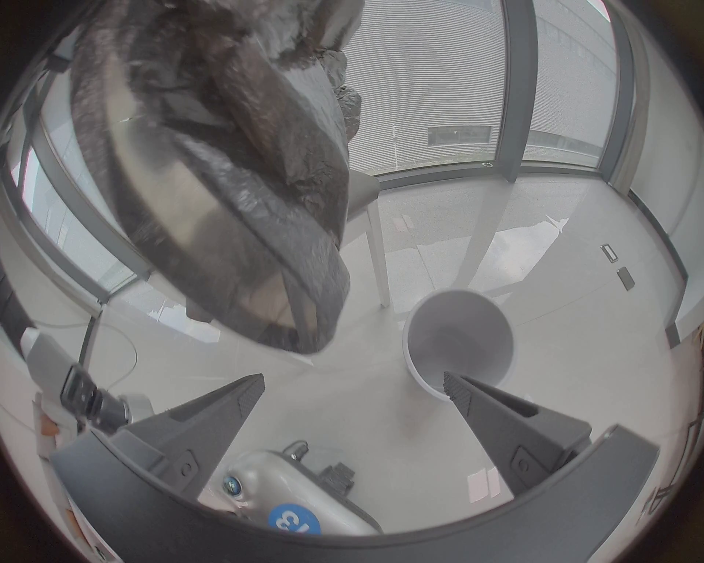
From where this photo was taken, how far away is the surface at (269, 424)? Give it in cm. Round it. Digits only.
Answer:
49
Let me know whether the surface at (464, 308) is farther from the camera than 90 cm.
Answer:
no
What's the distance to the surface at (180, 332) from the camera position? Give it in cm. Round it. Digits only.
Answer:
78
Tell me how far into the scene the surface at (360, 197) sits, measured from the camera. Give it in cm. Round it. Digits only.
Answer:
28
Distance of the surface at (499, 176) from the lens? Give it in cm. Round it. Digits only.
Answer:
94
